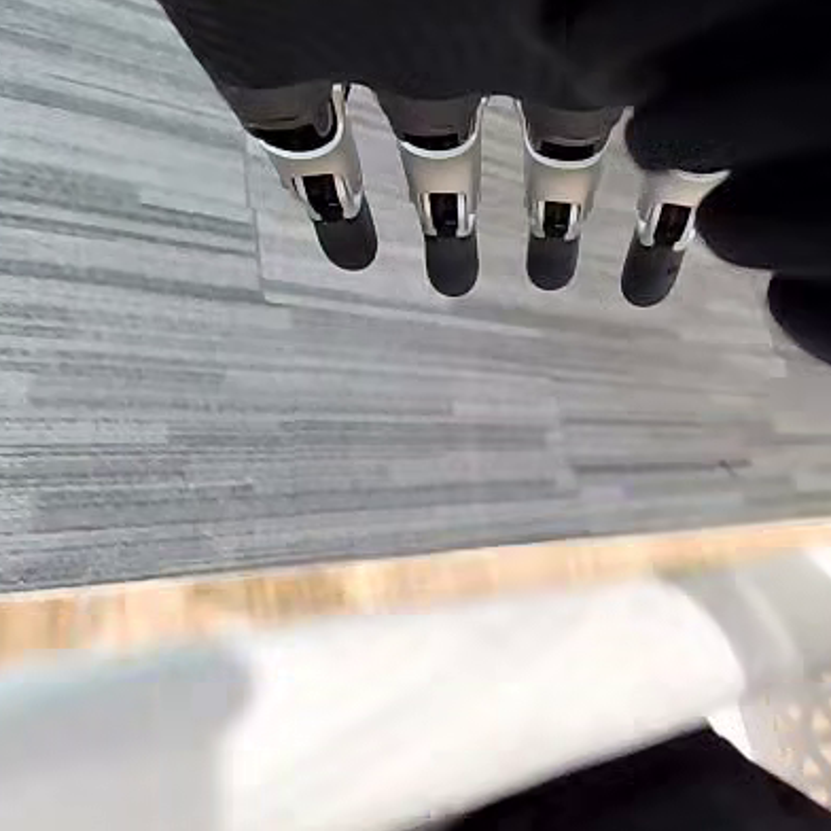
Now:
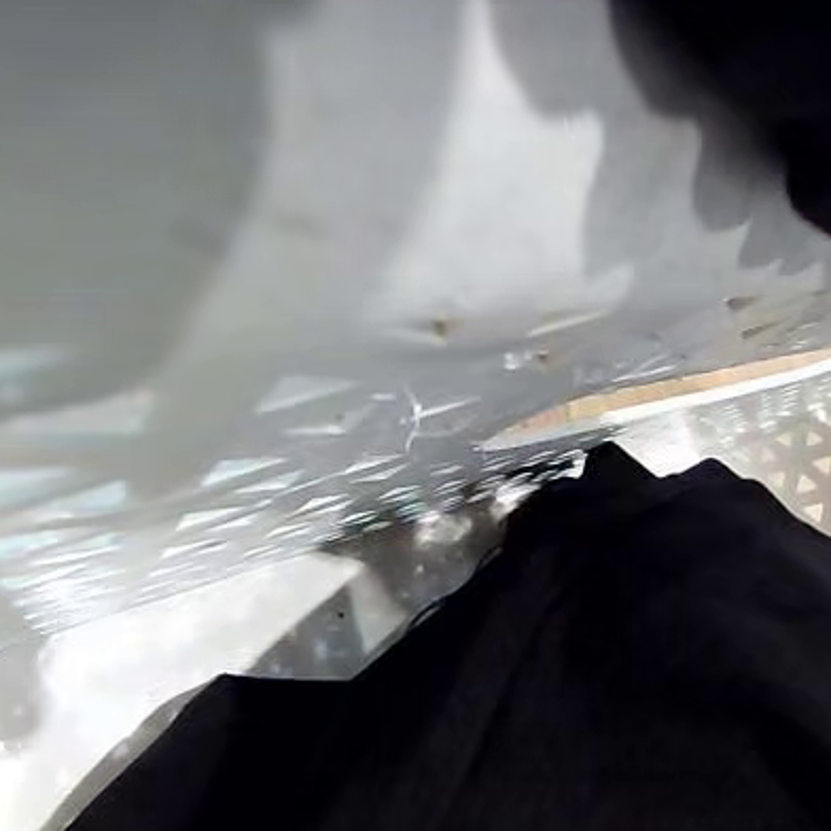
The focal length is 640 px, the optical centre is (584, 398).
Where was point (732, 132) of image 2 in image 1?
out of view
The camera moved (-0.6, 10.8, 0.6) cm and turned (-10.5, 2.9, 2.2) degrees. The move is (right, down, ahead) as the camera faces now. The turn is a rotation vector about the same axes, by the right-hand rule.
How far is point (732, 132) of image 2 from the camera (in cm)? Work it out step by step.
In image 1: out of view, so can't triangulate
Depth by eye ~ 4.8 cm
